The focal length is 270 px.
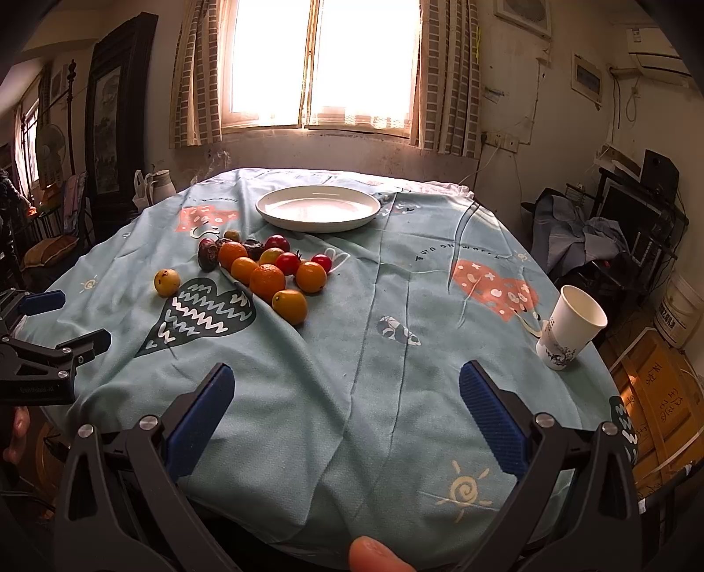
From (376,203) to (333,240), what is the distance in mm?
166

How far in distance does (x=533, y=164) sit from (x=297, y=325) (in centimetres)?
152.6

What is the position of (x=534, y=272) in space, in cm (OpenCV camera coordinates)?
(34.8, -2.8, 41.9)

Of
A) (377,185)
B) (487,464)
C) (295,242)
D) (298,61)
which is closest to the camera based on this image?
(487,464)

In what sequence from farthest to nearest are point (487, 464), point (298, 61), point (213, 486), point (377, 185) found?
point (298, 61) > point (377, 185) > point (487, 464) > point (213, 486)

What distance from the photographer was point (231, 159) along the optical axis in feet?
4.251

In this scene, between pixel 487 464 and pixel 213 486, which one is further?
pixel 487 464

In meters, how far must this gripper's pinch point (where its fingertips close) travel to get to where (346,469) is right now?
0.081

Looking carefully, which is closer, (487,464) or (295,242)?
(487,464)

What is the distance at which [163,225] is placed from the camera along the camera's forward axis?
0.477 m

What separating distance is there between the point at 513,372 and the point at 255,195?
65.1 cm

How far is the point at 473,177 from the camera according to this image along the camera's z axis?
120.8 centimetres

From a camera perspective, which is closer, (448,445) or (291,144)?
(448,445)

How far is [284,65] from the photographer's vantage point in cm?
102.1

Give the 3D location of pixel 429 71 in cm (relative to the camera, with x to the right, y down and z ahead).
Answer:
(33.7, -89.8, 82.1)

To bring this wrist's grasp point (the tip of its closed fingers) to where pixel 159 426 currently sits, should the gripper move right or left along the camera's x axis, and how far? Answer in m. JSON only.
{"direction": "left", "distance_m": 0.058}

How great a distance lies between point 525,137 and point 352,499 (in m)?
1.609

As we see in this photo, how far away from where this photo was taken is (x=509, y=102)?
0.964 metres

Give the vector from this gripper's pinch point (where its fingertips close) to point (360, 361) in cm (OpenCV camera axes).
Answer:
(1.0, 3.2, 11.4)

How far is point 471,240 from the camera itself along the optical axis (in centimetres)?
47.9

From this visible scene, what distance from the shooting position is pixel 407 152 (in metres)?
1.222

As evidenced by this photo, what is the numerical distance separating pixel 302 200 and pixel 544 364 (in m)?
0.576

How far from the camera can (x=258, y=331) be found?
0.271 m

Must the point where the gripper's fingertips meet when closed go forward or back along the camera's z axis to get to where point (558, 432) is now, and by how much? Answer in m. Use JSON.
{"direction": "back", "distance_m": 0.076}

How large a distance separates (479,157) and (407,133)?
373 millimetres

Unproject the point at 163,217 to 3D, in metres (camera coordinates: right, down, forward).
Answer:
(-0.427, -0.161, 0.504)

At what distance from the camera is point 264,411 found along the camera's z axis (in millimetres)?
188
